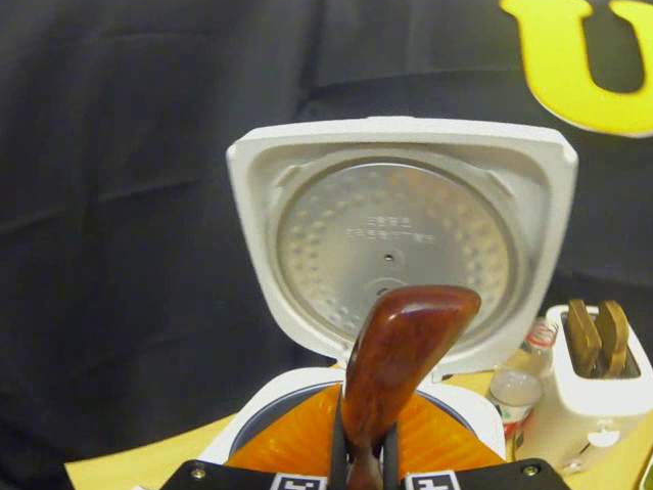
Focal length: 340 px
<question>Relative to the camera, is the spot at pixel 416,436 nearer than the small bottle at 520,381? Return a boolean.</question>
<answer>True</answer>
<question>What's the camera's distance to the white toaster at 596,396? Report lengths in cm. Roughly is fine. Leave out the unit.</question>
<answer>19</answer>
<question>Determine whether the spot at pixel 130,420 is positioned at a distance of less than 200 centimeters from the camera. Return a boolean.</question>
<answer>True</answer>
